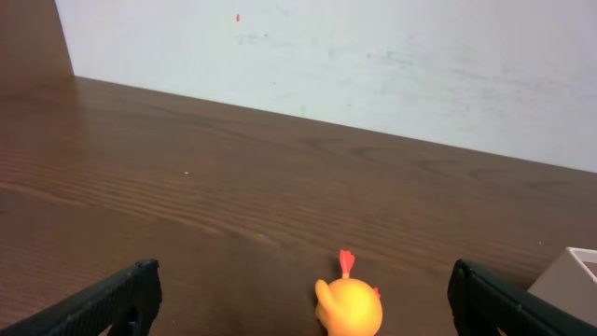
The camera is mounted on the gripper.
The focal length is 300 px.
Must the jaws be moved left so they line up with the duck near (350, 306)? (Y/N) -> N
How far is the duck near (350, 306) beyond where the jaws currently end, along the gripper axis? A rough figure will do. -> roughly 9 centimetres
